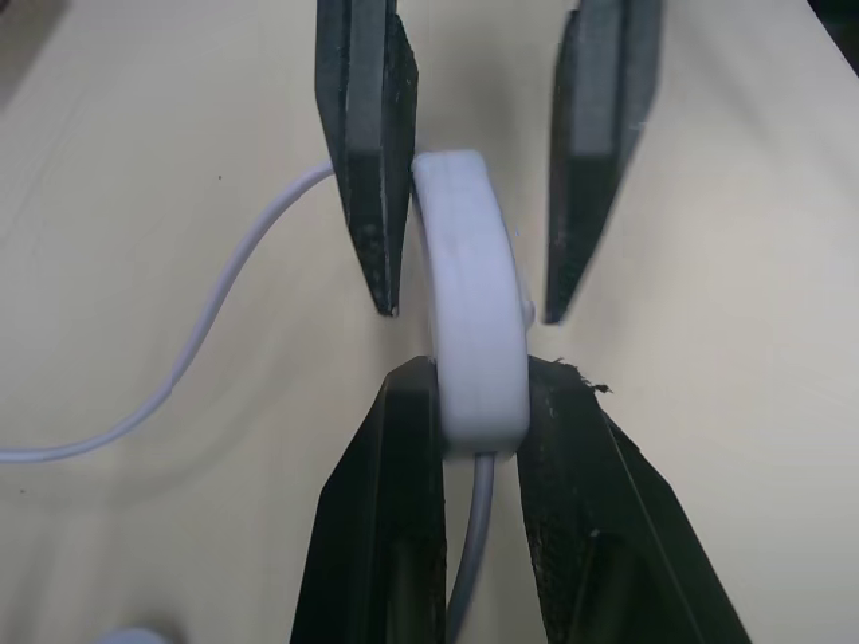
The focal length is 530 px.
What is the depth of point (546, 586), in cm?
7.3
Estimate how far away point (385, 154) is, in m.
0.086
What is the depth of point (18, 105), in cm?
32.9
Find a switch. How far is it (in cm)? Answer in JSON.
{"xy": [470, 309], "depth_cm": 7.7}
